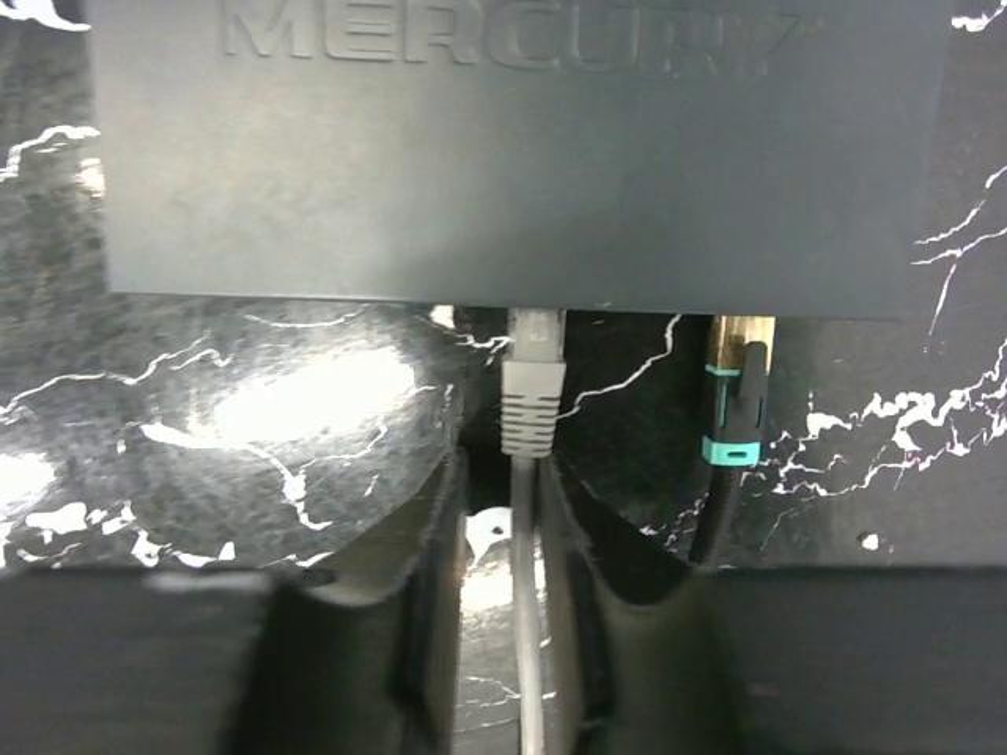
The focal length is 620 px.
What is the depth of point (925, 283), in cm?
14.7
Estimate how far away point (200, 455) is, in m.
0.152
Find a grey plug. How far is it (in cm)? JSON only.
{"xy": [532, 387], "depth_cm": 13.4}
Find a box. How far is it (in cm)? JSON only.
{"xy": [520, 143], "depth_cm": 11.5}
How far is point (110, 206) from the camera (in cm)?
11.6
